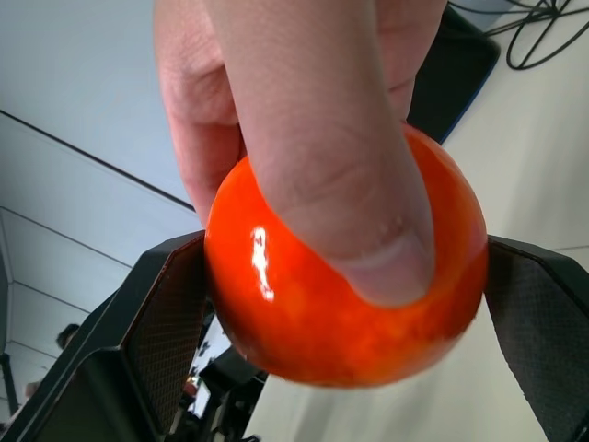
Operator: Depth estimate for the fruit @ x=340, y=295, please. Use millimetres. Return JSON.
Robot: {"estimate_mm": 68}
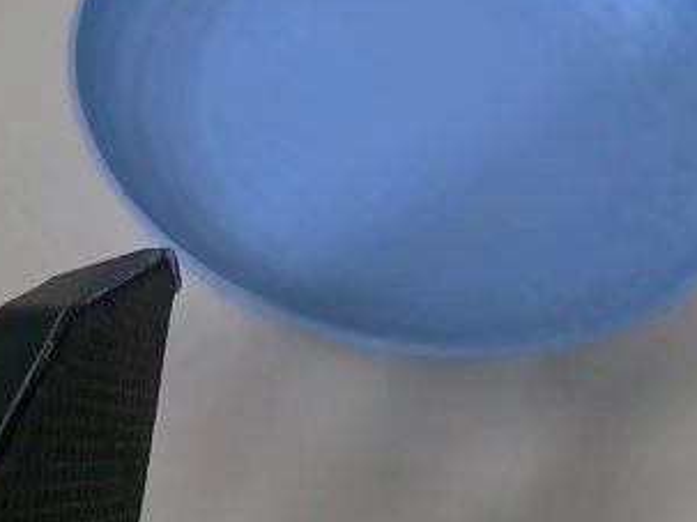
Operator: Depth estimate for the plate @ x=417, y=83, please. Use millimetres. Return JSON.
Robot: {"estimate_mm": 282}
